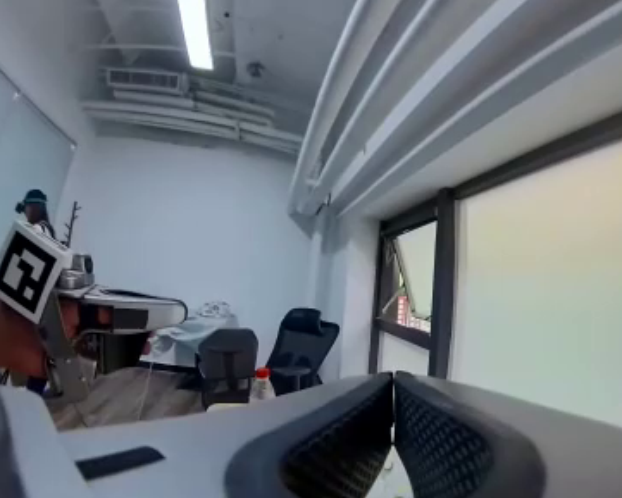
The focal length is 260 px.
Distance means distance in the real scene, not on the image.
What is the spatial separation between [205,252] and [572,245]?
298.6 cm

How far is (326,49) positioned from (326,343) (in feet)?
7.791

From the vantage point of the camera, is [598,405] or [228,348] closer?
[598,405]

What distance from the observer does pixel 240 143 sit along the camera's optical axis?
9.963 feet

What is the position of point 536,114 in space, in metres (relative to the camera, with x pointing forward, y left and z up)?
(0.556, -0.675, 0.442)

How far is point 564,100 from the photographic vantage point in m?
0.457

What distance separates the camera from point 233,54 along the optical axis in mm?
2205

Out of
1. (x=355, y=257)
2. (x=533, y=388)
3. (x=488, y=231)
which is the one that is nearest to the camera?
(x=533, y=388)

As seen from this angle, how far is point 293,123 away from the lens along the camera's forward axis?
279.1 centimetres

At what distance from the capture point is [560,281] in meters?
0.628

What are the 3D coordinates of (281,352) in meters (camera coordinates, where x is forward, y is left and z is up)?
(1.757, 0.218, -0.690)

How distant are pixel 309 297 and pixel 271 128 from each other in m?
1.782

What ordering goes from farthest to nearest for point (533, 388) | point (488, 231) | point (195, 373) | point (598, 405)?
point (195, 373) > point (488, 231) > point (533, 388) > point (598, 405)

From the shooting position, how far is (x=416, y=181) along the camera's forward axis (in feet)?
4.177

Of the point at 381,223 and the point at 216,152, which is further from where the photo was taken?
the point at 216,152

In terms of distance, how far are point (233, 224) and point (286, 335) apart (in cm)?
152.4

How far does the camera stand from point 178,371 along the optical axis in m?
2.642

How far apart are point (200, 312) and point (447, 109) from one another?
2666mm

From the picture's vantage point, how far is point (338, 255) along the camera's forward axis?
240.2 centimetres

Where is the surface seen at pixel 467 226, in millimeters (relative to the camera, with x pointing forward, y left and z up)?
(1181, -802, 119)

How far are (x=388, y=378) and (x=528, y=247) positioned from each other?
1.067 m

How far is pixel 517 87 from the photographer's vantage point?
56.0cm
